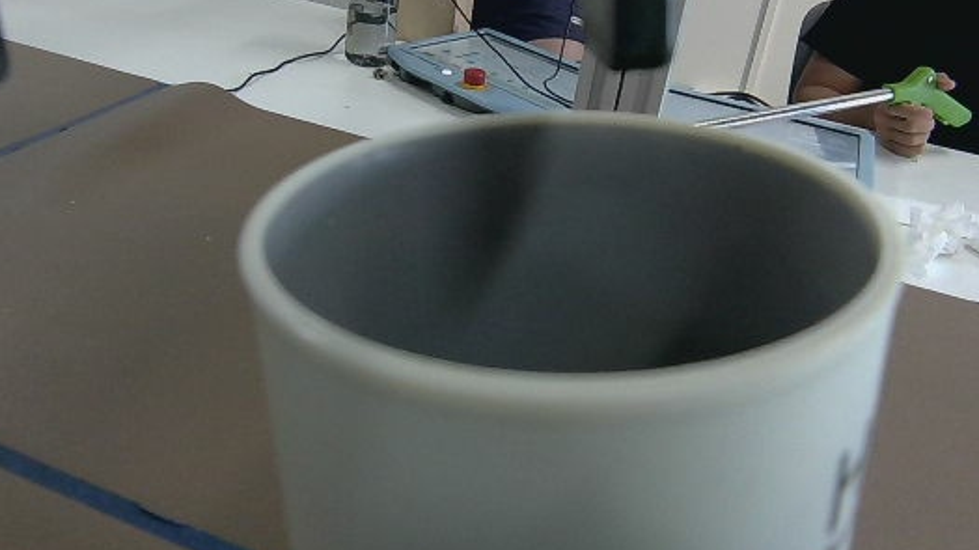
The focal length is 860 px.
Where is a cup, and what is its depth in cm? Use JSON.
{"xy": [573, 446], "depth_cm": 8.1}
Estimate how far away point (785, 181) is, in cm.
12.8
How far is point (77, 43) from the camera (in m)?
1.136
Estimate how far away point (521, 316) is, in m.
0.156
